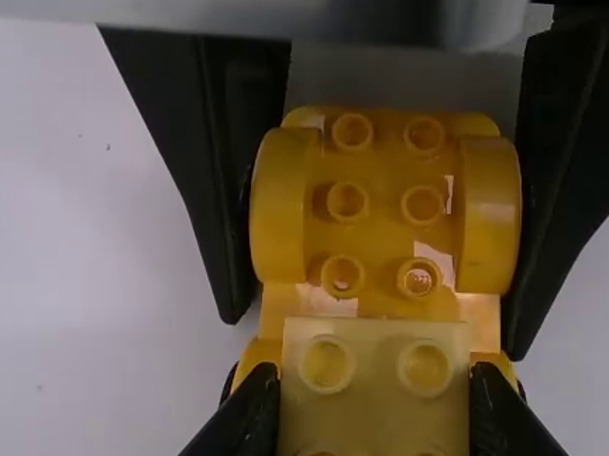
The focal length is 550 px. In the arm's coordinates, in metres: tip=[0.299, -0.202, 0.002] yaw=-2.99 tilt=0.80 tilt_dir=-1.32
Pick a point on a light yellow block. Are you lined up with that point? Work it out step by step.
Light yellow block: at (372, 445)
Spot straight below the gripper: (367, 396)
Offset right in the image ≈ 0.001 m
Offset up in the image ≈ -0.008 m
Image right, in the arm's axes = (cos(yaw), sin(yaw)) = (cos(-2.99), sin(-2.99)) = (-0.989, -0.151)
Image up, in the arm's axes = (-sin(yaw), cos(yaw)) = (0.151, -0.989)
Move = offset right × image right + offset up × image up = 0.001 × (-0.989, -0.151) + (-0.008) × (0.151, -0.989) = (-0.002, 0.008) m
New position = tip + move = (0.299, -0.202) + (-0.002, 0.008) = (0.297, -0.194) m
Distance to move = √((-0.002)² + 0.008²) = 0.008 m
Lined up (within 0.02 m)? 0.008 < 0.02, so yes
